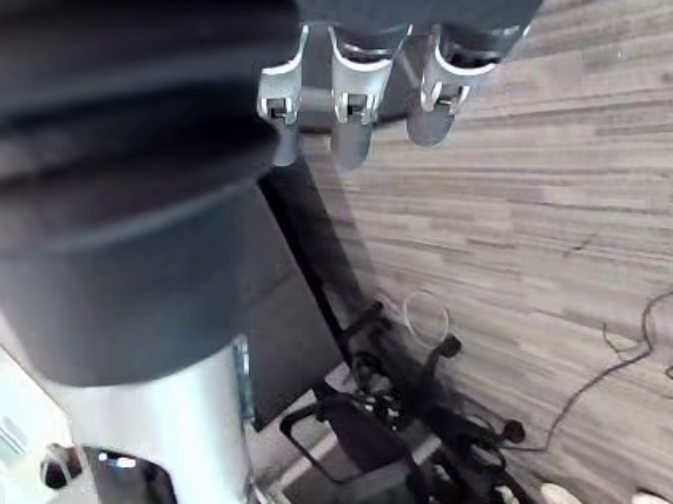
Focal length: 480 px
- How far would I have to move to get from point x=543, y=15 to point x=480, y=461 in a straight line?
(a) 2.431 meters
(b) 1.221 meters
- b
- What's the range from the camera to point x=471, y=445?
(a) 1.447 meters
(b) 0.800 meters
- a
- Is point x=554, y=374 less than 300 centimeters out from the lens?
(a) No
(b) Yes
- b
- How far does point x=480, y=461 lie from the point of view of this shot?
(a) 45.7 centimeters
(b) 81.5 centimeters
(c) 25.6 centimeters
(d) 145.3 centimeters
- d
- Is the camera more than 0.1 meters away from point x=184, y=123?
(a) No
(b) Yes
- a
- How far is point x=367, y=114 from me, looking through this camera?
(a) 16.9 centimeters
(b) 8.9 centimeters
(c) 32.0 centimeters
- a
